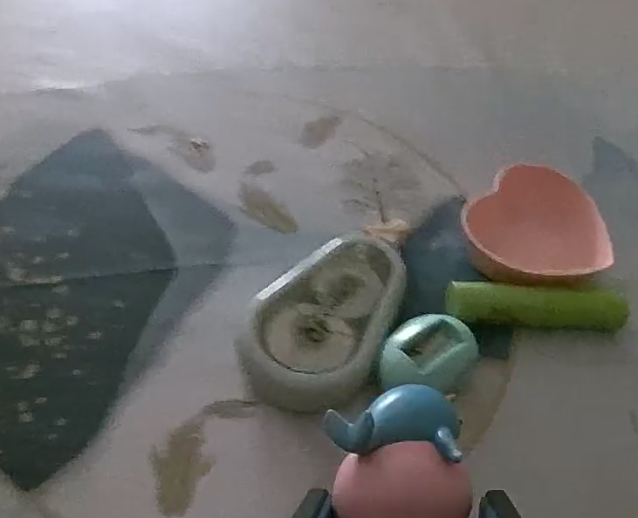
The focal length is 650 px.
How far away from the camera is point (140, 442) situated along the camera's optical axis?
0.724ft

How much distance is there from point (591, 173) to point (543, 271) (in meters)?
0.117

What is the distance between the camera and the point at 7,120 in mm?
335

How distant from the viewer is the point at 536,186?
296 millimetres

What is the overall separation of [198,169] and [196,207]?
26 mm

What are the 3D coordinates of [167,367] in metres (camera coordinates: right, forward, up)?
(-0.058, 0.242, -0.040)

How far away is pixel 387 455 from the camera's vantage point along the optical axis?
0.144 metres

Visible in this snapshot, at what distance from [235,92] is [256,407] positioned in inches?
7.75

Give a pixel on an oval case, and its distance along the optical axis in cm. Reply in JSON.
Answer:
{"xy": [320, 322], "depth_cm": 24.2}

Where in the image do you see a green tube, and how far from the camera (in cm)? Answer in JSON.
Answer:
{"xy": [540, 307], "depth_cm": 25.9}

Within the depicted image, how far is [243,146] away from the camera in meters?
0.329

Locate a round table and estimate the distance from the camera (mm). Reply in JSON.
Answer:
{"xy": [587, 57], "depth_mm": 439}

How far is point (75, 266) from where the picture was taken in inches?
10.64

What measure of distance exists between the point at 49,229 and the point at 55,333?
0.192 feet

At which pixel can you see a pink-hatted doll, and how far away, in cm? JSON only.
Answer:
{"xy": [403, 510], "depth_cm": 13.7}

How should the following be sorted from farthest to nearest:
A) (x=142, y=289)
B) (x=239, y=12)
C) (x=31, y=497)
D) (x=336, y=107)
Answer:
(x=239, y=12), (x=336, y=107), (x=142, y=289), (x=31, y=497)

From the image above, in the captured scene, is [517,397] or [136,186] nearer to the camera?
[517,397]

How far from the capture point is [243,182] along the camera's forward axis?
0.311 metres

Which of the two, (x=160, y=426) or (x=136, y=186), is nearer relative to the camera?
(x=160, y=426)

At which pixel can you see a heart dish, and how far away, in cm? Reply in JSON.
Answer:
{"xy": [540, 222], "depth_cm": 28.3}

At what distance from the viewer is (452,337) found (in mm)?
239

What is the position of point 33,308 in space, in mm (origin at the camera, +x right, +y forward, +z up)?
(-119, 255, -17)
